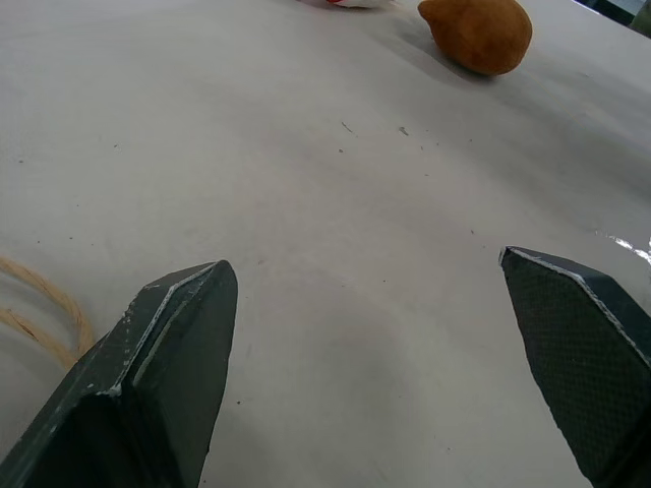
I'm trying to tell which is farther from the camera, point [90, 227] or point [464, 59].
Point [464, 59]

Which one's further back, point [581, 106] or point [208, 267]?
Point [581, 106]

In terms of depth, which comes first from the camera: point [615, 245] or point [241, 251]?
Point [241, 251]

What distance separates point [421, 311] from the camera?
~15.1 cm

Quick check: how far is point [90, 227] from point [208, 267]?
~7.3 cm

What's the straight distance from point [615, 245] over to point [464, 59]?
~17.0 cm

